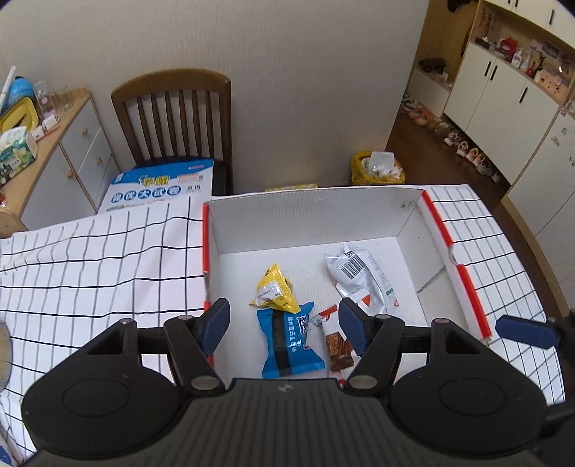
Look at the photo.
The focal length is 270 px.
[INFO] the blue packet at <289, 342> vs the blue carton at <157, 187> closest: The blue packet.
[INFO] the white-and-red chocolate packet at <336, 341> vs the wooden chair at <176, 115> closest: The white-and-red chocolate packet.
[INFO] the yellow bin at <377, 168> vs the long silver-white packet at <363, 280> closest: The long silver-white packet.
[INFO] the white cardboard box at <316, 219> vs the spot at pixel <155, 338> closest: The spot at pixel <155, 338>.
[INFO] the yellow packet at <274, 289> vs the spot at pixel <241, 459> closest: The spot at pixel <241, 459>.
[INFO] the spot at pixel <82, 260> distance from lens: 0.337 m.
